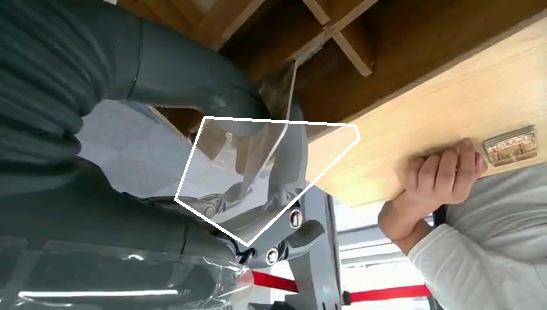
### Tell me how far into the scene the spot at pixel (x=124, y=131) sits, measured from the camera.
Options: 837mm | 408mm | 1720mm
1720mm

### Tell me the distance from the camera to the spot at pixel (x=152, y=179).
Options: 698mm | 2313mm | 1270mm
2313mm

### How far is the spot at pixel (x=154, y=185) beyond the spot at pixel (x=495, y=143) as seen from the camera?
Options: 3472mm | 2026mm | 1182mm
2026mm

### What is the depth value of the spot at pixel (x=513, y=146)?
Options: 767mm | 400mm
400mm

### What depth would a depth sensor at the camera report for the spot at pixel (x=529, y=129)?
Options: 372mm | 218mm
372mm

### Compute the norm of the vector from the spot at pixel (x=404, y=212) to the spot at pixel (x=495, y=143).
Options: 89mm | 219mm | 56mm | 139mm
219mm

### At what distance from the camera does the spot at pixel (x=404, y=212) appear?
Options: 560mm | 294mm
560mm

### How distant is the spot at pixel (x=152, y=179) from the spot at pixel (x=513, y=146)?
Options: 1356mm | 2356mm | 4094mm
2356mm

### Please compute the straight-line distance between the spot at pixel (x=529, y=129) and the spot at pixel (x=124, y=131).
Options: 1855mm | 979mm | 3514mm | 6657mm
1855mm

